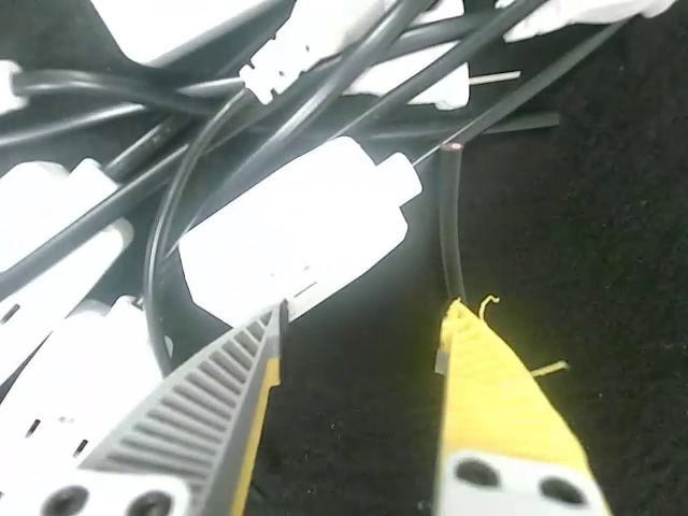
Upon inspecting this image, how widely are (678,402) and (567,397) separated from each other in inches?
1.53

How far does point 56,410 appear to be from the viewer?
0.115 meters

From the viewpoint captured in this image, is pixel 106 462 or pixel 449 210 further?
pixel 449 210

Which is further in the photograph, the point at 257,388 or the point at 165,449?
the point at 257,388

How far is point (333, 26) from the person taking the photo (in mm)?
93

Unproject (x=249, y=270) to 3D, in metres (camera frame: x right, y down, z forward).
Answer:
(-0.019, 0.005, 0.114)

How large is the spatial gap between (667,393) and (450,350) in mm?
94

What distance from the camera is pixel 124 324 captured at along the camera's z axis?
112mm

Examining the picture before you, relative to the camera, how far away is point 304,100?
0.101m

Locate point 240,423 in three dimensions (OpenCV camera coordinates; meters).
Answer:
(-0.017, 0.032, 0.091)

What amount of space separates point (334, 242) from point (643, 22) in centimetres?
9.1

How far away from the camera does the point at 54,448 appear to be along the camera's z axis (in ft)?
0.389

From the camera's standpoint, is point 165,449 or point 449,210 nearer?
point 165,449

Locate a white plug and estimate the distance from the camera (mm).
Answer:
(301, 231), 111 mm

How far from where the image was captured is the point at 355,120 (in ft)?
0.356

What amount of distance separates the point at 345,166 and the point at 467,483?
66 mm

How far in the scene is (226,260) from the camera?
0.112 meters

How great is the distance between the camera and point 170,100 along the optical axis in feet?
0.348
